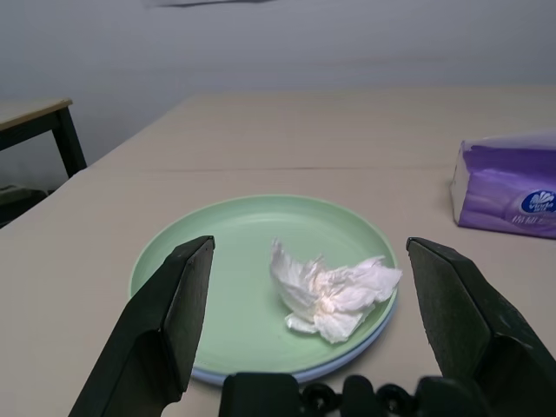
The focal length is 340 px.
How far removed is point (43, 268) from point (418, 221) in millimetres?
354

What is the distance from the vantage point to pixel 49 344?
22.8 centimetres

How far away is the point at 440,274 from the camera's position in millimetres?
95

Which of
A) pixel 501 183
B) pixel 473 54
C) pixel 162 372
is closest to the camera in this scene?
pixel 162 372

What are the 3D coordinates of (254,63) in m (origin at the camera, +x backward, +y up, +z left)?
(-1.268, 0.549, 0.091)

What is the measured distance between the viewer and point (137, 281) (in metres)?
0.24

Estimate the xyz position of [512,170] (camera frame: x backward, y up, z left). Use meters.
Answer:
(-0.293, 0.034, -0.204)

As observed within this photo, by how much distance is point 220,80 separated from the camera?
1.32 metres

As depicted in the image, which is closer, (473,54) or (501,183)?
(501,183)

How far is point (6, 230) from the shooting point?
1.209 feet

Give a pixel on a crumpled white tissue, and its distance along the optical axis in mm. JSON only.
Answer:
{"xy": [334, 290], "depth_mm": 207}

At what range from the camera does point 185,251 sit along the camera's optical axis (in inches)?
4.04

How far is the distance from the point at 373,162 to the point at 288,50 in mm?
918

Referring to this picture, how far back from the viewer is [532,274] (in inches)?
10.30

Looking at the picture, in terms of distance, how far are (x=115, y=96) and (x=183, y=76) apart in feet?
1.05

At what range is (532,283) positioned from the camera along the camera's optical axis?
25.3cm

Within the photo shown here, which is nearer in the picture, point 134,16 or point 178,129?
point 178,129

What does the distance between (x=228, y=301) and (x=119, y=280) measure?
0.347 feet
